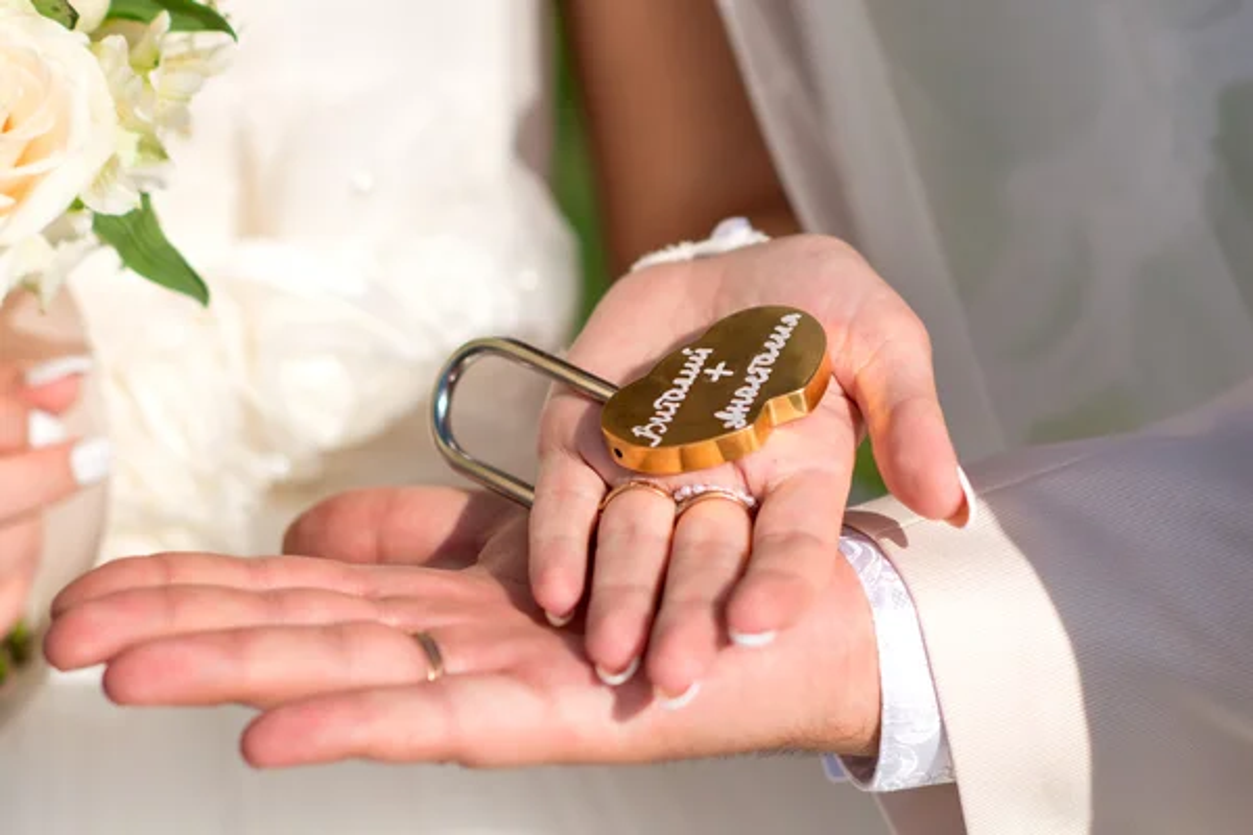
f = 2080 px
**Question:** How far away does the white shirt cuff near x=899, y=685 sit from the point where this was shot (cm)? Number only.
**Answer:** 50

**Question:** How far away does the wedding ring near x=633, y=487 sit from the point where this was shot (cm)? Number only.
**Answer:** 51

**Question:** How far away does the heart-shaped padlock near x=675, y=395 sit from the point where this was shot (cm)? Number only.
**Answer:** 53

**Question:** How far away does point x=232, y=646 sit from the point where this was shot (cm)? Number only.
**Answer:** 44

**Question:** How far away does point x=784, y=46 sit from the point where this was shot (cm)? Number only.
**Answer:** 67

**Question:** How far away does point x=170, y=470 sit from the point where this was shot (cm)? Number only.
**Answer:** 67

